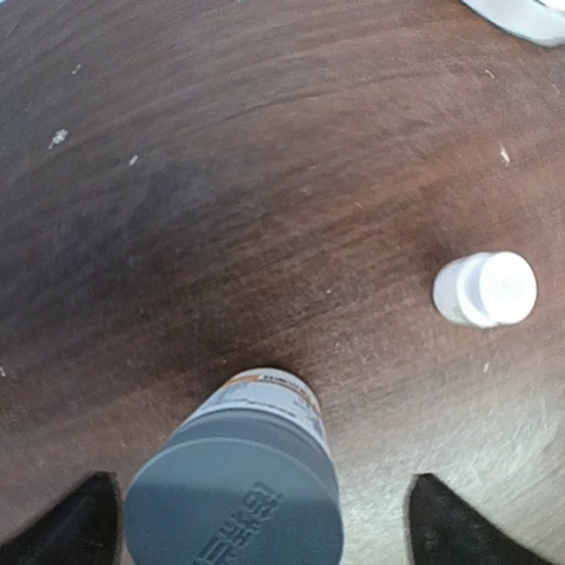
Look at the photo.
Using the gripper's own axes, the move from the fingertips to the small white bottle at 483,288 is 8.0 cm right, 3.5 cm up and 5.7 cm forward.
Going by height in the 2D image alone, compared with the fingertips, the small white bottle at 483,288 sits higher.
